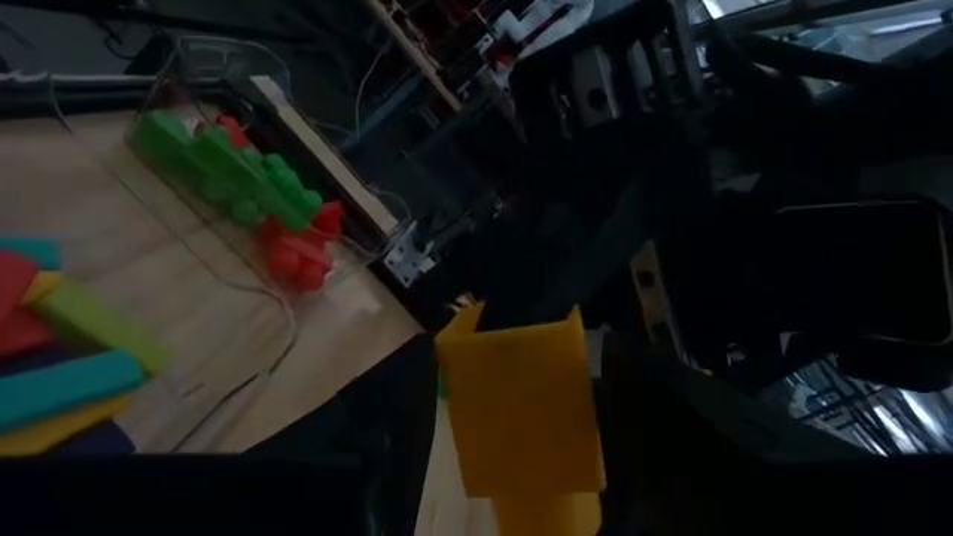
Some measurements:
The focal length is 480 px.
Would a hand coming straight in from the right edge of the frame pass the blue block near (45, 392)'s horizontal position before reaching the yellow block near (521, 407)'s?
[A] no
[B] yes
A
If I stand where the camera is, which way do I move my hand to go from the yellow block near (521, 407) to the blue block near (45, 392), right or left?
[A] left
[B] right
A
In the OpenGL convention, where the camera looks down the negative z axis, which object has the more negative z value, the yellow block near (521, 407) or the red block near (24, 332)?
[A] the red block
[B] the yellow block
A
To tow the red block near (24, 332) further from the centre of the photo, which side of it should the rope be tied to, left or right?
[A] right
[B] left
B
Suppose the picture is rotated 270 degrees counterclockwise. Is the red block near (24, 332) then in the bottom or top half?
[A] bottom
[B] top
B
